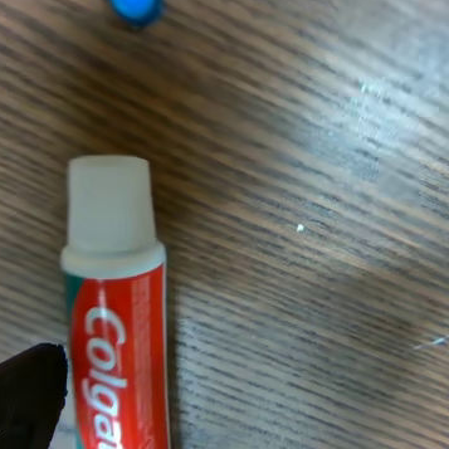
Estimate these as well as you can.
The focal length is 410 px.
Need the left-right offset of the toothpaste tube at [113, 336] wrt the fingertips.
0.031 m to the left
Robot, how far up or down in your own frame do you need to shift to line up with the toothpaste tube at [113, 336]?
0.012 m up
Depth estimate for the toothpaste tube at [113, 336], please.
0.088 m
